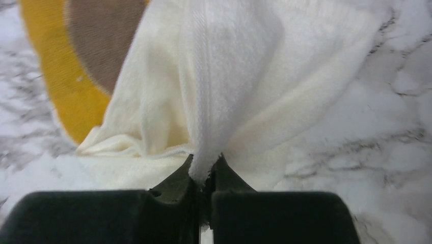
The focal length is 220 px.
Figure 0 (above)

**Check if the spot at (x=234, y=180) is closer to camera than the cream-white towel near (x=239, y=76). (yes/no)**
yes

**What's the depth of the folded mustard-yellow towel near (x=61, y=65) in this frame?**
Close to 16.8 centimeters.

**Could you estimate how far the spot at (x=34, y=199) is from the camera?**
The spot at (x=34, y=199) sits about 3.3 centimeters away.

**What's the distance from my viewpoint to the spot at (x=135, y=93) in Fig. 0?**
The spot at (x=135, y=93) in Fig. 0 sits about 15.3 centimeters away.

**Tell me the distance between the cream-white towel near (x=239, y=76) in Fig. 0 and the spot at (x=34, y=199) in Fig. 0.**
Looks like 11.3 centimeters.

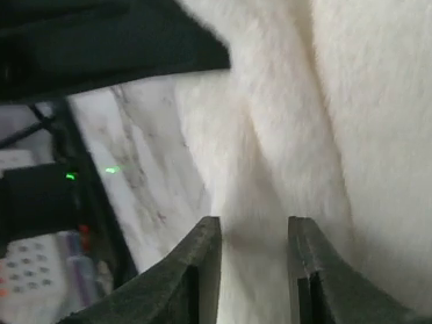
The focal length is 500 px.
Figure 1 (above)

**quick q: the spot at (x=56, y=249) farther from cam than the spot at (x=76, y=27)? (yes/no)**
yes

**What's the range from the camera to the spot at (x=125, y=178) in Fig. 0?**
22.0 centimeters, roughly.

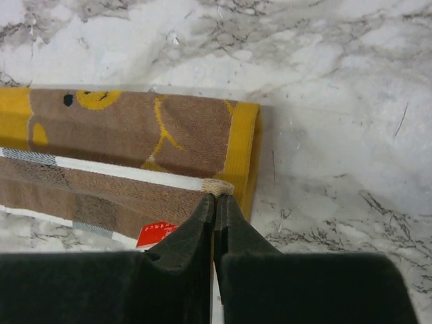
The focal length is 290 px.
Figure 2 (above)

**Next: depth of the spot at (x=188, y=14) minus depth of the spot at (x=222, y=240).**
About 12.5 centimeters further away.

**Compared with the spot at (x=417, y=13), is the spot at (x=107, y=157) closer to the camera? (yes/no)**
no

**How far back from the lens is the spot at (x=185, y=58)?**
Roughly 21.9 centimeters from the viewpoint.

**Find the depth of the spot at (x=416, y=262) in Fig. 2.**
The spot at (x=416, y=262) in Fig. 2 sits about 17.4 centimeters away.

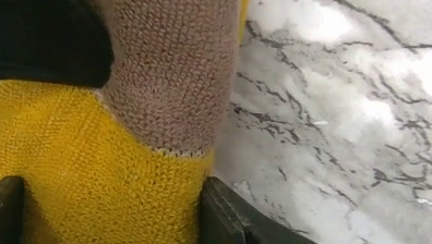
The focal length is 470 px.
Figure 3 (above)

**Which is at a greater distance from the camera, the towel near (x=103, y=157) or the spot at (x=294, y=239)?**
My answer is the towel near (x=103, y=157).

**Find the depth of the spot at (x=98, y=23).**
I'd estimate 12.1 centimeters.

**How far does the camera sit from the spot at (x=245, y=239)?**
That's 9.4 centimeters.

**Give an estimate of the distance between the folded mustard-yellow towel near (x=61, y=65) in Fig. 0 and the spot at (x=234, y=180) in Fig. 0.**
I'd say 16.5 centimeters.

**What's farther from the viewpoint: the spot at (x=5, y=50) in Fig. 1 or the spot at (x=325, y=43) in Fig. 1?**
The spot at (x=5, y=50) in Fig. 1 sits farther back.

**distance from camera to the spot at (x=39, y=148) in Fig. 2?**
Looks like 27.4 centimeters.

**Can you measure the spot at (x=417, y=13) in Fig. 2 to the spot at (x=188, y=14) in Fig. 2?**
It's about 14.8 centimeters.

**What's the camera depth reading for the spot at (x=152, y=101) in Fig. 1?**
Somewhere near 30.9 centimeters.

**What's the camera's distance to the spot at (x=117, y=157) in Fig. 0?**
Its depth is about 20.4 centimeters.

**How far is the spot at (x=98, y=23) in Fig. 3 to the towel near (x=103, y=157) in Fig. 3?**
It comes to 3.6 centimeters.

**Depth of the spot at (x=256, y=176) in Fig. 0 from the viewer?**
Somewhere near 20.9 centimeters.

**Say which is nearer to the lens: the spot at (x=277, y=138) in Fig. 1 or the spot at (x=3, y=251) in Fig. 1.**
Pretty sure it's the spot at (x=277, y=138) in Fig. 1.

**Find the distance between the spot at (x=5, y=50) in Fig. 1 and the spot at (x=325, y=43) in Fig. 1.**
Approximately 10.3 centimeters.

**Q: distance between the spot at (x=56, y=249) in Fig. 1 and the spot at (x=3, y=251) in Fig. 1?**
About 19.8 centimeters.

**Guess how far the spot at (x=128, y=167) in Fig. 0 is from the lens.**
The spot at (x=128, y=167) in Fig. 0 sits about 21.6 centimeters away.

